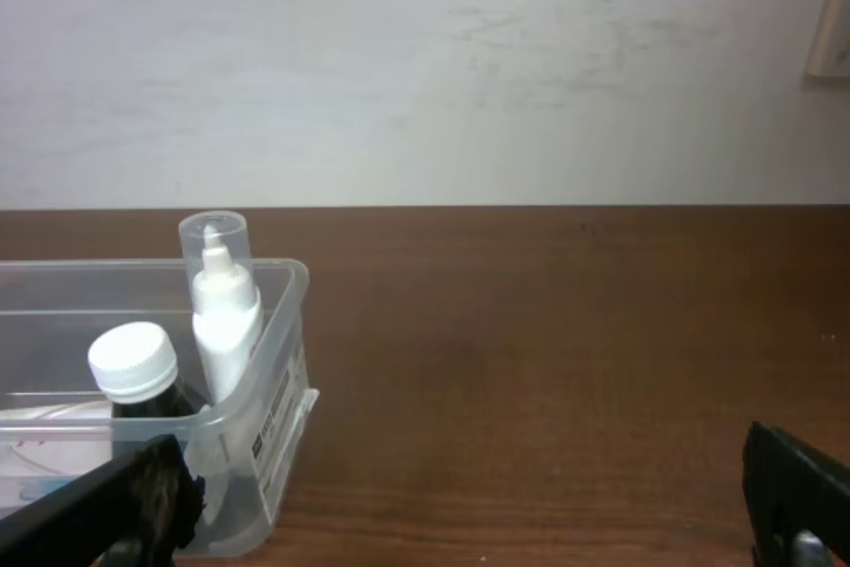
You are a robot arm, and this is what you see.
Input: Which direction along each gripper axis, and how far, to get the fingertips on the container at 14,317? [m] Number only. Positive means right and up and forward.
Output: [-0.274, -0.099, 0.220]
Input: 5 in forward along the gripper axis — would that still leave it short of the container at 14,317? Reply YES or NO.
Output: YES
